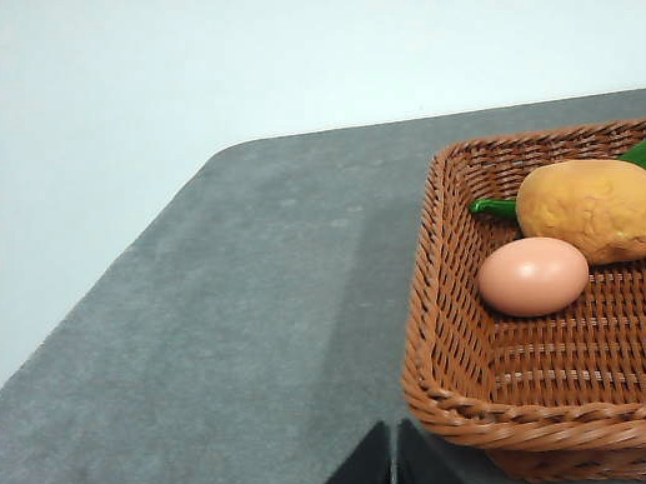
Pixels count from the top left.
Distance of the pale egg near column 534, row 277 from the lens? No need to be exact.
Depth: 12 in.
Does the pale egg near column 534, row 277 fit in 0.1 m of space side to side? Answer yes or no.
Yes
